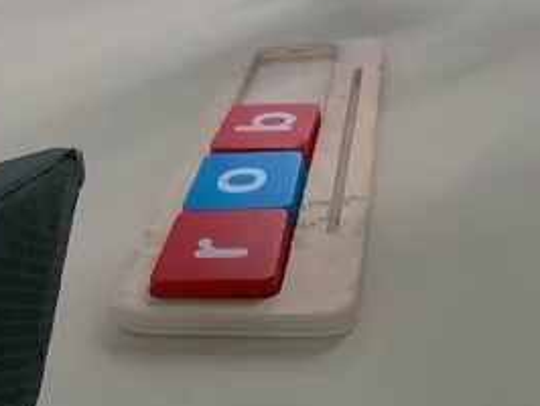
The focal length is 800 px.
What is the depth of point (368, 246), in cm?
20.5
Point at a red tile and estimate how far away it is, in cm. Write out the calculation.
Location: (218, 254)
Opposite edges: (161, 254), (287, 254)
Apparent size = 287 - 161 = 126 px
Actual size ≈ 3.0 cm
Depth = focal length × actual size / apparent size = 800 × 3.0 / 126 = 19.0 cm
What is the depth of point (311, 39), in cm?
33.8
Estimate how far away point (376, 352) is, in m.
0.172
